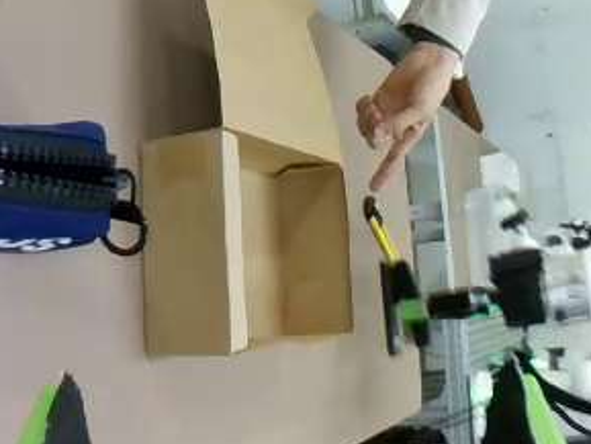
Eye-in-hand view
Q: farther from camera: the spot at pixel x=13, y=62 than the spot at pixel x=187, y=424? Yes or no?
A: No
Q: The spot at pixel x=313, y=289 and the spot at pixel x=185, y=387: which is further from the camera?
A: The spot at pixel x=313, y=289
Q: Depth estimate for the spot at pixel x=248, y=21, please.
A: 66.6 centimetres
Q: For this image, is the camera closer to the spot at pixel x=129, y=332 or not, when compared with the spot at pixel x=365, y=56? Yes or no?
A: Yes
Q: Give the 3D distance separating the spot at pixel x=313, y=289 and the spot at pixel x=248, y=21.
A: 29.9 centimetres
